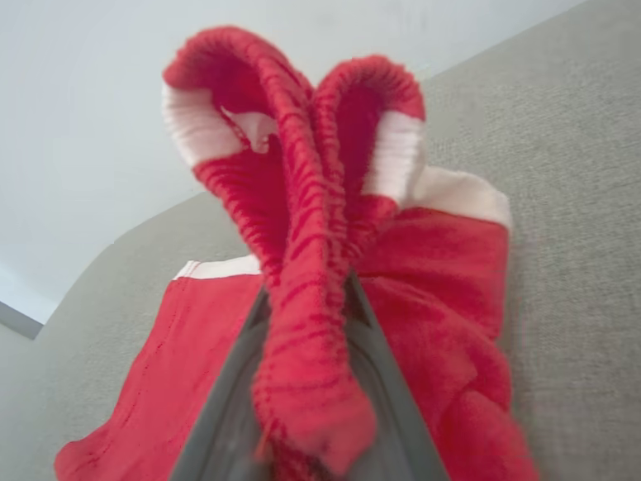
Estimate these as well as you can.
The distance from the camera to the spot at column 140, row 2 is 51.3 cm.
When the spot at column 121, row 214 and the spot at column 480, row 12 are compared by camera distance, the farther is the spot at column 121, row 214.
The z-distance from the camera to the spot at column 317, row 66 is 51.4 cm.
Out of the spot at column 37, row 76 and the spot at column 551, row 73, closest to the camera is the spot at column 551, row 73.
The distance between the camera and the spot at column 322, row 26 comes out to 48.4 cm.
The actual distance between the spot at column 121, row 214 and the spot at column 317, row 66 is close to 48.6 cm.
